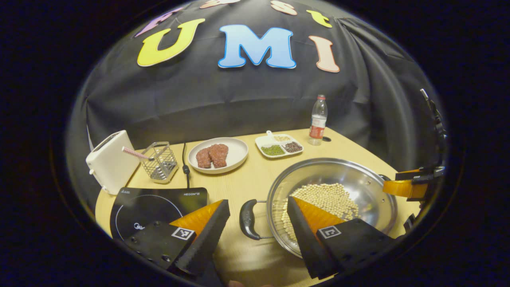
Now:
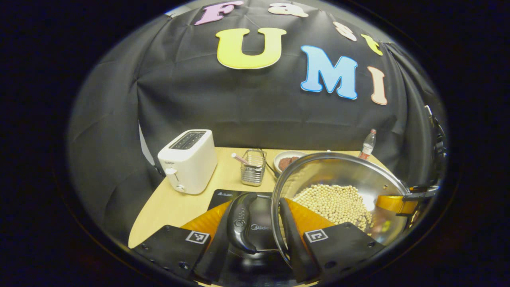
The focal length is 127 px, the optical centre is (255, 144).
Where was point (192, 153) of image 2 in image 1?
[98, 153]
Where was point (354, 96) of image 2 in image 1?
[291, 65]
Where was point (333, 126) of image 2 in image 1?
[266, 100]
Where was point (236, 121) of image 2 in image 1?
[153, 117]
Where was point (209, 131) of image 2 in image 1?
[123, 131]
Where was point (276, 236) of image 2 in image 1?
on the gripper
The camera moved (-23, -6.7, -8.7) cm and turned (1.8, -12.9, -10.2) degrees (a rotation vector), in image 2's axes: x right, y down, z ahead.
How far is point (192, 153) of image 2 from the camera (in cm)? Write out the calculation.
Same point in image 1: (98, 153)
Lens distortion: too large to triangulate
Depth ≈ 32.9 cm
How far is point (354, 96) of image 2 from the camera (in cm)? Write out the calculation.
Same point in image 1: (291, 65)
Lens distortion: too large to triangulate
Depth ≈ 51.1 cm
